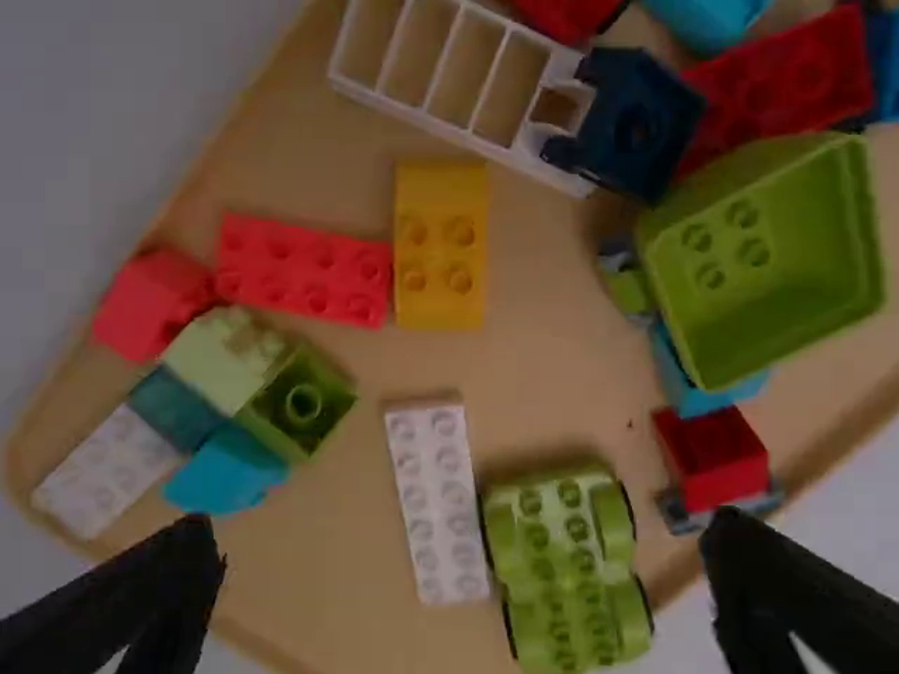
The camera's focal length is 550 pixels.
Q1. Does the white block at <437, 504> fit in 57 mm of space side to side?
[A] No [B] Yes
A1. [B]

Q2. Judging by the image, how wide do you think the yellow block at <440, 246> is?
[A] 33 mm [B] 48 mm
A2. [A]

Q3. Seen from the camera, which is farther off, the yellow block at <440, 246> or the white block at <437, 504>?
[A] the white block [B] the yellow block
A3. [A]

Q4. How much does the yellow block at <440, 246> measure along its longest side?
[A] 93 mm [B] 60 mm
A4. [B]

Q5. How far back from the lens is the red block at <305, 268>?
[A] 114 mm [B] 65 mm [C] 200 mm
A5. [C]

